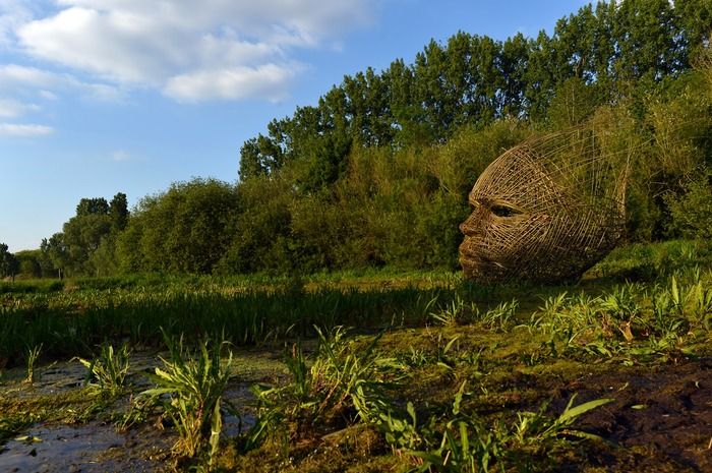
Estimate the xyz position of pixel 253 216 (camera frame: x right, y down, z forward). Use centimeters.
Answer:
(-398, -79, 1988)

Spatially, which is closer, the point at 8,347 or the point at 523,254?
the point at 8,347

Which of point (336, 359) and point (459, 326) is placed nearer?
point (336, 359)

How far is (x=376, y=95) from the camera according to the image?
44750mm

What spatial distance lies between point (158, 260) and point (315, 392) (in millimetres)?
20579

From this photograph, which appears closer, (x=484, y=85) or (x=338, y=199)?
(x=338, y=199)

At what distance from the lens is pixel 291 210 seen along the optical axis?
64.7ft

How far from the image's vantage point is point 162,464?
1.80 metres

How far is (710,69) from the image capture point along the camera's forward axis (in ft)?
64.3

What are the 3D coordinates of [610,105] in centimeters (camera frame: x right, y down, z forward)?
(1461, -752, 2930)

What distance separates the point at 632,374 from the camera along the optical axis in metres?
2.69

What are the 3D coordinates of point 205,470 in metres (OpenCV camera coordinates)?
(-0.49, 0.76, 1.67)

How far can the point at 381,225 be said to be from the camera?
1727cm

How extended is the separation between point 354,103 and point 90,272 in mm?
36496

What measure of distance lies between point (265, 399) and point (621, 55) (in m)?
42.1

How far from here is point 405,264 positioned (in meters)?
15.8

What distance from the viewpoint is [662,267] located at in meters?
8.27

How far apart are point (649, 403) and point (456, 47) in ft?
144

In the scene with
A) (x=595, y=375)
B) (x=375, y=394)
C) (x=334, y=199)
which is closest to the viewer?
(x=375, y=394)

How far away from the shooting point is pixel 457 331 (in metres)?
4.23

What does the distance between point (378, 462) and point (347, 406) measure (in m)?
0.44

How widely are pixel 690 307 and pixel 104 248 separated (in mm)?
49576

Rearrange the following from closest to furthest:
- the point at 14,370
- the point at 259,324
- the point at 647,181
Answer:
the point at 14,370
the point at 259,324
the point at 647,181
